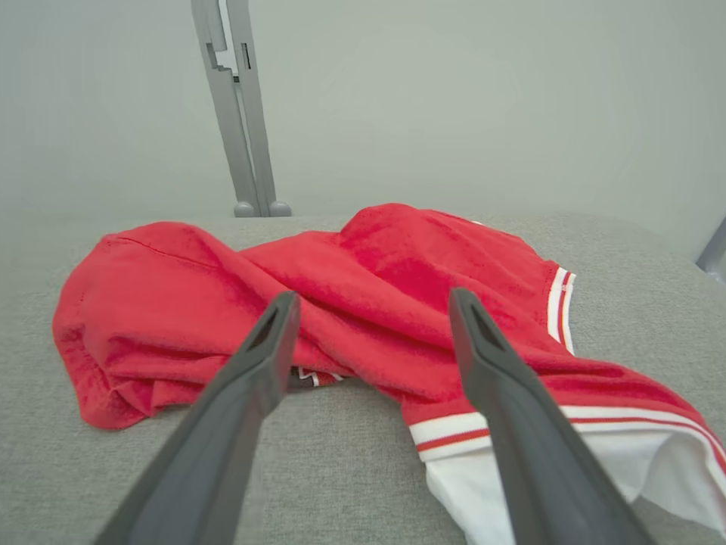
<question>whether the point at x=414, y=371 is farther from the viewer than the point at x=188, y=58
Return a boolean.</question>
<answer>false</answer>
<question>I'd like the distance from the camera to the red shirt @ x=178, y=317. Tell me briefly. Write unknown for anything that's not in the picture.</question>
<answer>Depth: 223 mm.</answer>
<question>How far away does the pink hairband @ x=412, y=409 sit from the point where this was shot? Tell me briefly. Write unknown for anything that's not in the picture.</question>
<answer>unknown</answer>
